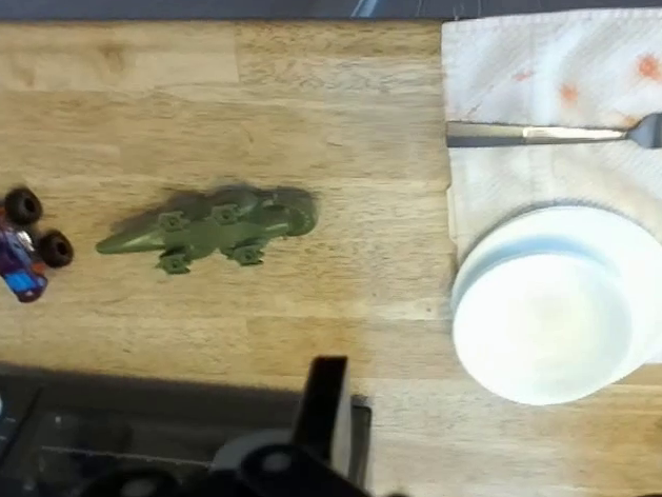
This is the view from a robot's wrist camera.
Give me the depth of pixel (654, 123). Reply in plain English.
The camera depth at pixel (654, 123) is 52 cm.

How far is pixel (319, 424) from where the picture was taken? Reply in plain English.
Relative to the camera, pixel (319, 424) sits at a depth of 13 cm.

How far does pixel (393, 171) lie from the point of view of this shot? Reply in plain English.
Pixel (393, 171) is at a depth of 57 cm.

